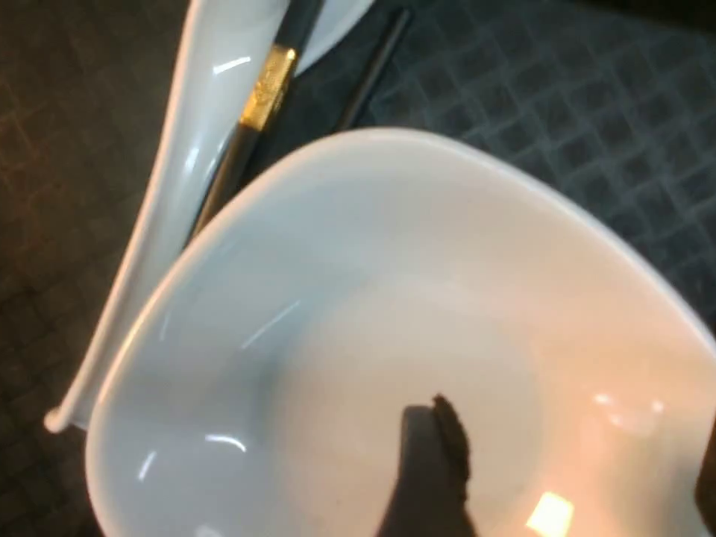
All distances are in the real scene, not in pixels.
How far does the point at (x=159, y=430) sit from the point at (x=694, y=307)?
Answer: Approximately 13.8cm.
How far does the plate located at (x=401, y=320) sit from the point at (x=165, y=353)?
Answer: Approximately 6.1cm.
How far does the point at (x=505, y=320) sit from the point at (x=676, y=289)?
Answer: Approximately 4.3cm.
